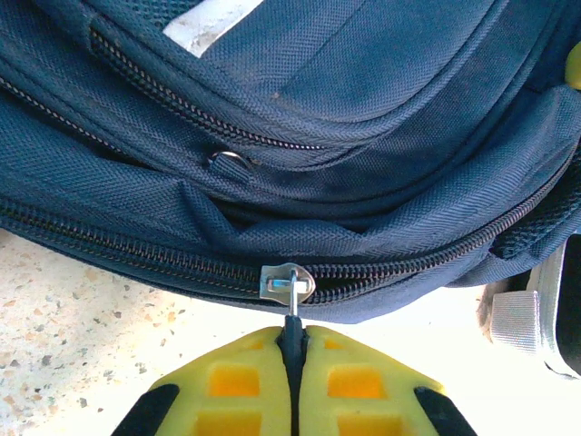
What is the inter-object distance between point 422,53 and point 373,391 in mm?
96

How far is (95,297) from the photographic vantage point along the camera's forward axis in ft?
0.398

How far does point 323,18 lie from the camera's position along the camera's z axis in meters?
0.095

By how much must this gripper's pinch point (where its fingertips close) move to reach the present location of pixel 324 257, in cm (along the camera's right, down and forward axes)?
(0.8, -2.3, 0.3)

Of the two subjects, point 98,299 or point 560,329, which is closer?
point 98,299

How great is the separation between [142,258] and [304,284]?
0.139ft

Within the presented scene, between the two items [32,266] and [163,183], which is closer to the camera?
[163,183]

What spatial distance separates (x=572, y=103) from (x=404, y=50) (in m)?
0.070

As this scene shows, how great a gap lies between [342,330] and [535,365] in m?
0.110

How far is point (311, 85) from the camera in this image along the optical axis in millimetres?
92

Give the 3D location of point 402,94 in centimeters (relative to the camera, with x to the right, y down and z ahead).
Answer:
(3.2, -3.6, 10.2)

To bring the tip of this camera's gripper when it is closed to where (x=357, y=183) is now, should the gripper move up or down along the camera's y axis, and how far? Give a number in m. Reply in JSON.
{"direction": "up", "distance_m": 0.044}

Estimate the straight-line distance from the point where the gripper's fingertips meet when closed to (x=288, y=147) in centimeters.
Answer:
5.3

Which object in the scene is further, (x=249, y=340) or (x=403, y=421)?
(x=249, y=340)

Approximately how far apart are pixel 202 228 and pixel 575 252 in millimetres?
201

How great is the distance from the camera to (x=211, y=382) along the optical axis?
66 millimetres

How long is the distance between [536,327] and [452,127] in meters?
0.124

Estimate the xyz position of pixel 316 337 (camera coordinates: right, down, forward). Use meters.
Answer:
(0.006, 0.028, 0.082)

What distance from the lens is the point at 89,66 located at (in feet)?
0.257

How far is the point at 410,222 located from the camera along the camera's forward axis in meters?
0.098

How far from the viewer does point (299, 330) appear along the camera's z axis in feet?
0.267

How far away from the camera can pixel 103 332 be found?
0.396 ft

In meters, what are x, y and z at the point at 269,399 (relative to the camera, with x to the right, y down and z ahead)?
(-0.004, 0.031, 0.059)

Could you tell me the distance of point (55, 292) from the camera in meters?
0.117

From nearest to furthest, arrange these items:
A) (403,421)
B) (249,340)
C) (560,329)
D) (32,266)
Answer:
(403,421) → (249,340) → (32,266) → (560,329)

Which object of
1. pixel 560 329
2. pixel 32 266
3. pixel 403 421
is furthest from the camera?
pixel 560 329

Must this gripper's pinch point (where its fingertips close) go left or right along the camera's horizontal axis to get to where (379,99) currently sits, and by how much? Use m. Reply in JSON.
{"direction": "right", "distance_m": 0.023}
